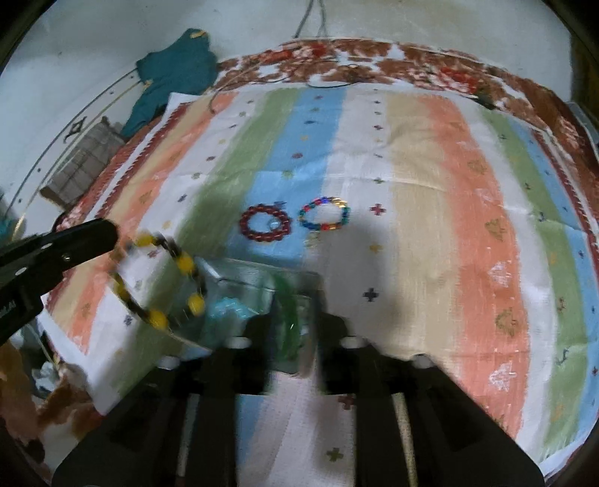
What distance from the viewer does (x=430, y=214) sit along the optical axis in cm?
27.3

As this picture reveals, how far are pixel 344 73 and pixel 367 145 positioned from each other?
415 mm

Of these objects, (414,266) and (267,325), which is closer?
(267,325)

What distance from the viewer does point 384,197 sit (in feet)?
0.978

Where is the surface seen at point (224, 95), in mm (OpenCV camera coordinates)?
(-243, -487, 607)

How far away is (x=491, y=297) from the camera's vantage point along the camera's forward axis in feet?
0.663

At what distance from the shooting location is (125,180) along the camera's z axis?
1.575 feet

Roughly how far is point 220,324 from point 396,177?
1.025ft

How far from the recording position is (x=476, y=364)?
168 mm

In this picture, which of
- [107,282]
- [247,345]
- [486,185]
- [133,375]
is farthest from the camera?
[107,282]

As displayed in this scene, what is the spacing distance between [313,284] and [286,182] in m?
0.200

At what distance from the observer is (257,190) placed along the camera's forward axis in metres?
0.349

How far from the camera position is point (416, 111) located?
410 millimetres

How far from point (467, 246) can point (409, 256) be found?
90 mm

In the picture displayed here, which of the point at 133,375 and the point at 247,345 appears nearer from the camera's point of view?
the point at 247,345

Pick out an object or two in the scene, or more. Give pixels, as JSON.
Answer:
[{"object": "clear container", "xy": [255, 284]}]

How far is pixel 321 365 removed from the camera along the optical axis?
0.072 metres

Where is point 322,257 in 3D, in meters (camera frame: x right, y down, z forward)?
(0.028, 0.015, 0.273)
